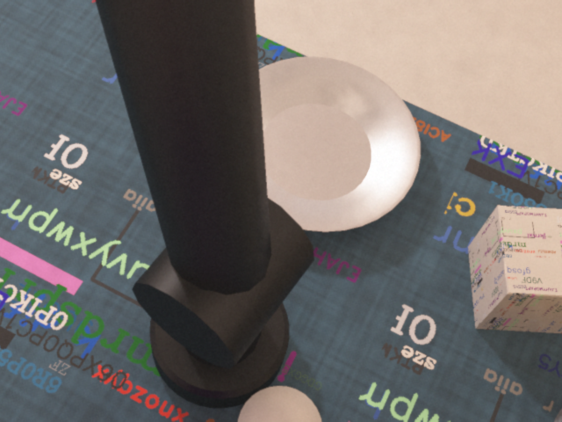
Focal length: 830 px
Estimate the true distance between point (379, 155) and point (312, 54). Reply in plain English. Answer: Taking depth into account, point (379, 155) and point (312, 54) are 99.9 centimetres apart.
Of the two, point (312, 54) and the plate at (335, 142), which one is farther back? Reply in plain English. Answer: From the camera's viewpoint, the farther of point (312, 54) and the plate at (335, 142) is point (312, 54).
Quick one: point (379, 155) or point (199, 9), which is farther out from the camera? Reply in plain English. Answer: Ranking point (199, 9) and point (379, 155) by depth, the farther comes out as point (379, 155).
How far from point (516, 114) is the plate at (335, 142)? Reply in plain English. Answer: distance from the plate at (335, 142) to point (516, 114) is roughly 103.1 centimetres
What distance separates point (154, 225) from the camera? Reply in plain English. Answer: Point (154, 225) has a depth from the camera of 63.9 centimetres.
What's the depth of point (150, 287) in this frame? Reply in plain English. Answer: The camera sees point (150, 287) at a depth of 45.0 centimetres.
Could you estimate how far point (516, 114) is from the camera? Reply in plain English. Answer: Along the camera's viewing axis, point (516, 114) is 162.1 centimetres out.
